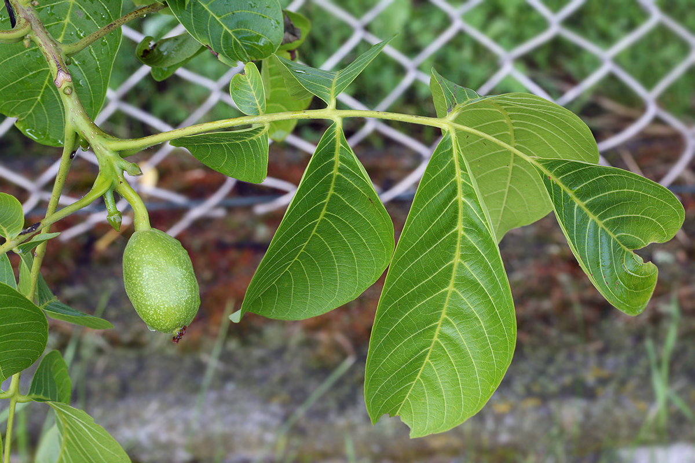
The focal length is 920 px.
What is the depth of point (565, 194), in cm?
35.4
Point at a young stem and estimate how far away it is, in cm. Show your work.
Location: (135, 205)
Opposite edges: (121, 180), (147, 230)
Size in the image = √((147 − 121)² + (230 − 180)²) = 56 px
Real size ≈ 2.1 cm
Depth = focal length × real size / size in the image = 920 × 2.1 / 56 = 34.5 cm
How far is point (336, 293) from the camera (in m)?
0.372
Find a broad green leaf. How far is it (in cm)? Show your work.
Location: (441, 306)
Opposite edges: (427, 433), (456, 139)
Size in the image = √((456 − 427)² + (433 − 139)²) = 295 px
Real size ≈ 11.1 cm
Depth = focal length × real size / size in the image = 920 × 11.1 / 295 = 34.6 cm
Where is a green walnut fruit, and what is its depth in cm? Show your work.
Location: (160, 281)
Opposite edges: (142, 231), (180, 338)
Size in the image = √((180 − 142)² + (338 − 231)²) = 114 px
Real size ≈ 4.3 cm
Depth = focal length × real size / size in the image = 920 × 4.3 / 114 = 34.7 cm
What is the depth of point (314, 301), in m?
0.372
